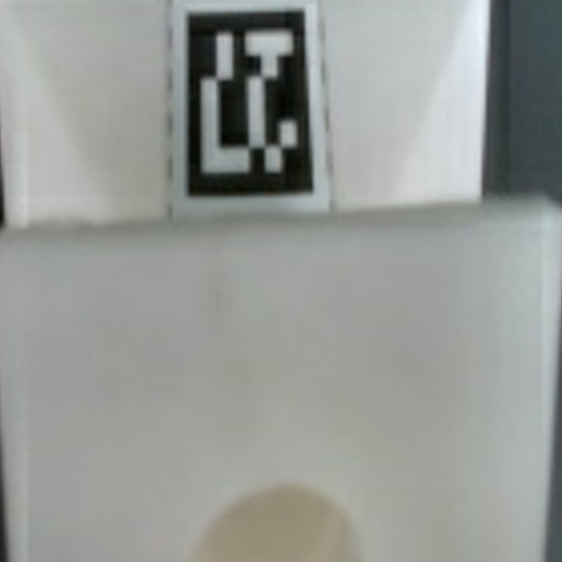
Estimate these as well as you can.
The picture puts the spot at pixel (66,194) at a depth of 10.8cm.
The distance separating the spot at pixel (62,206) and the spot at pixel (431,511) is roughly 7.0cm.
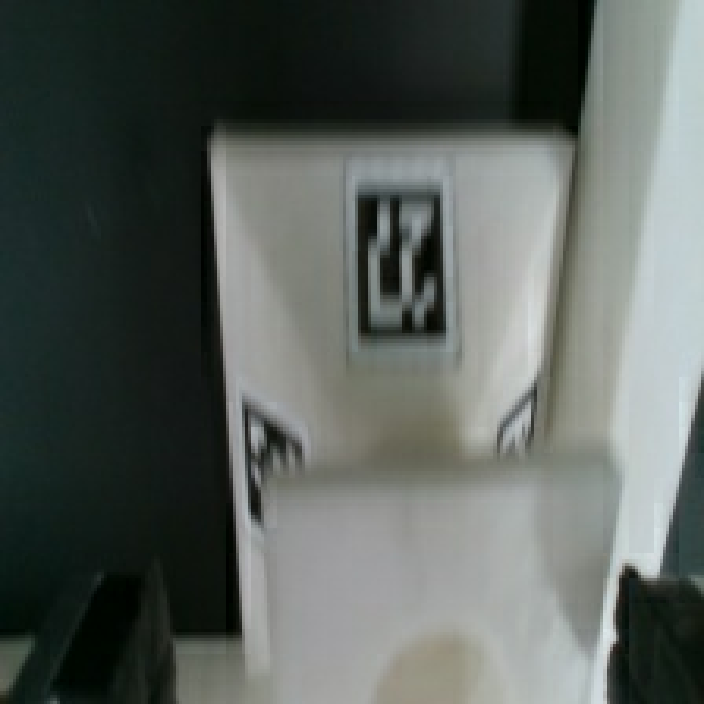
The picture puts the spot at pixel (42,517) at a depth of 14.0cm.
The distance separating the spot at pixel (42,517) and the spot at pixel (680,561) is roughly 19.6cm.
